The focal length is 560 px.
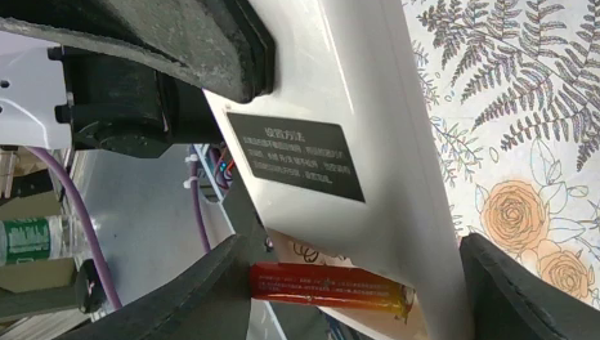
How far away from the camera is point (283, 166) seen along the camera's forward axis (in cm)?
11.9

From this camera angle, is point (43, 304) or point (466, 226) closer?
point (466, 226)

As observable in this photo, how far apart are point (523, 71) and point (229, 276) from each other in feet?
0.736

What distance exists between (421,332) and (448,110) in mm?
224

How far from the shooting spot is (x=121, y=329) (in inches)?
3.42

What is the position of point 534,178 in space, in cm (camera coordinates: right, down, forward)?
(12.3, 0.4, 28.0)

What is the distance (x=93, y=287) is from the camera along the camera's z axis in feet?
2.671

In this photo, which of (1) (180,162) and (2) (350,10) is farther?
(1) (180,162)

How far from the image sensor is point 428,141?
0.099 metres

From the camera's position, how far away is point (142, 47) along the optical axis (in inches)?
4.42

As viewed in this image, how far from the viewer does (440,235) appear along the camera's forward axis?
0.106m

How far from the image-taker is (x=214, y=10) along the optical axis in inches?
3.68

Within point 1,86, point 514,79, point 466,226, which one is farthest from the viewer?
point 1,86

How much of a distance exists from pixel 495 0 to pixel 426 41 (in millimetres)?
52

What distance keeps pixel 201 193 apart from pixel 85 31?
18.66 inches

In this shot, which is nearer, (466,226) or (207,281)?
(207,281)

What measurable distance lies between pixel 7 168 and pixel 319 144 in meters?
1.423

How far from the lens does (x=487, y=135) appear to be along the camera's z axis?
0.304 meters

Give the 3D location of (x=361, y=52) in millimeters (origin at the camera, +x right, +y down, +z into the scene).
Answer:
(10, -18, 87)

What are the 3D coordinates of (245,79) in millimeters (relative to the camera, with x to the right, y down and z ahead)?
(-9, -16, 98)

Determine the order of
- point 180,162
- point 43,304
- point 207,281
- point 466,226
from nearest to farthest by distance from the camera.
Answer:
1. point 207,281
2. point 466,226
3. point 180,162
4. point 43,304

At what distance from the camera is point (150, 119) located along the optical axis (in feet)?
1.433

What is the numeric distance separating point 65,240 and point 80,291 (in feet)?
0.256
